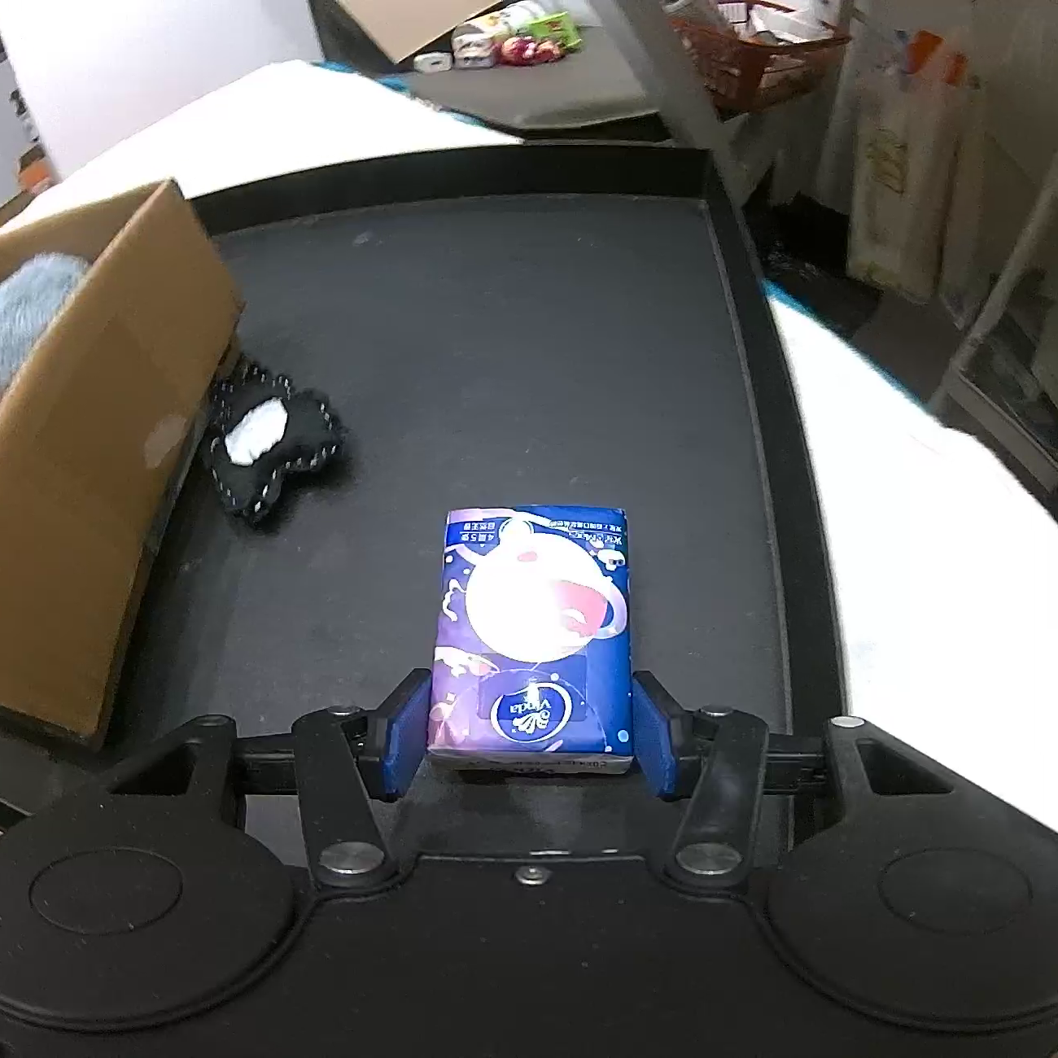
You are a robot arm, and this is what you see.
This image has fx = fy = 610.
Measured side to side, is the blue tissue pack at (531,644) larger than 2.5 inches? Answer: Nope
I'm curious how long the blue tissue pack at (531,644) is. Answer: 2.6 inches
